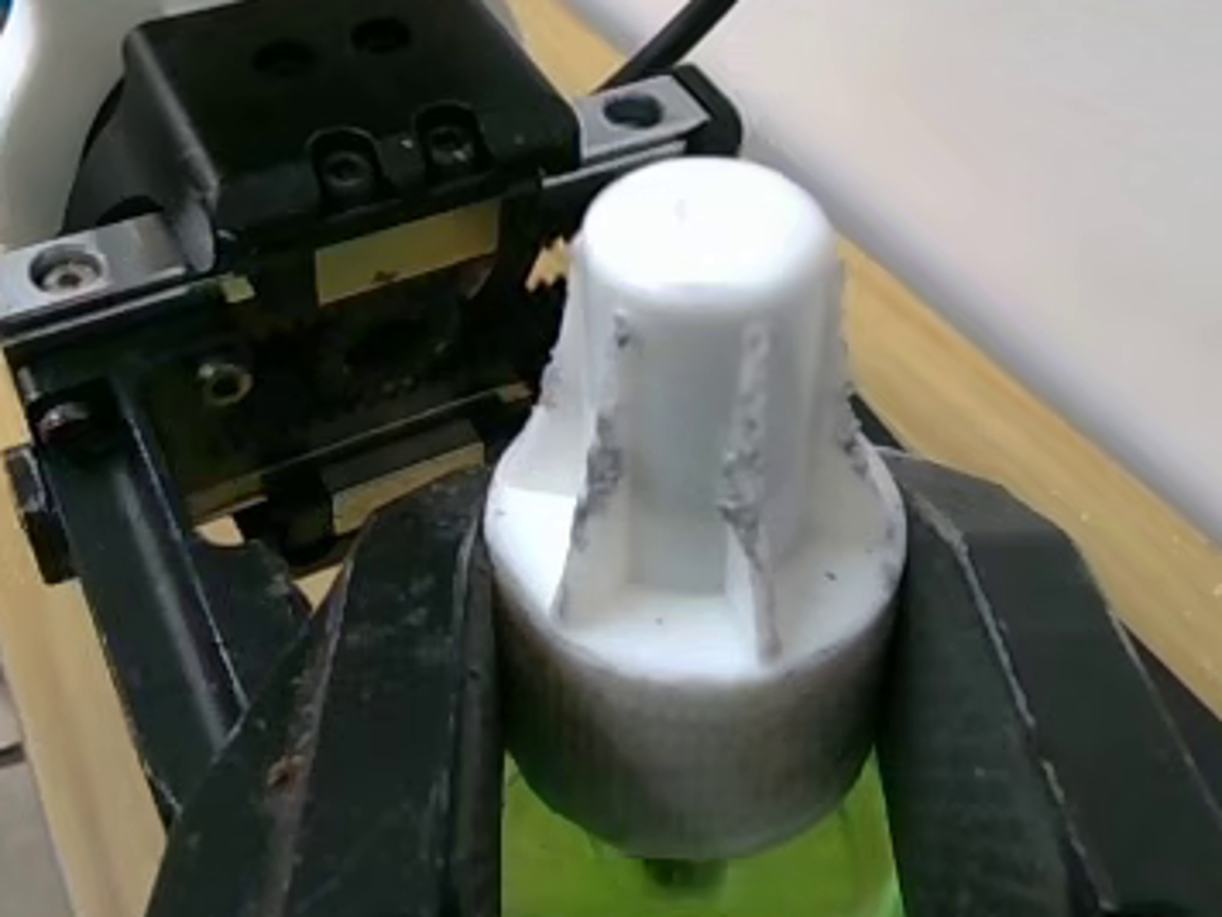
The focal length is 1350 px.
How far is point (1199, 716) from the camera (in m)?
0.067
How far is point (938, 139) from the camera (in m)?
0.416
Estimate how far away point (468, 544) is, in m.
0.081
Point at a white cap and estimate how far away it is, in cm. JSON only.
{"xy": [695, 534], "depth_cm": 7.6}
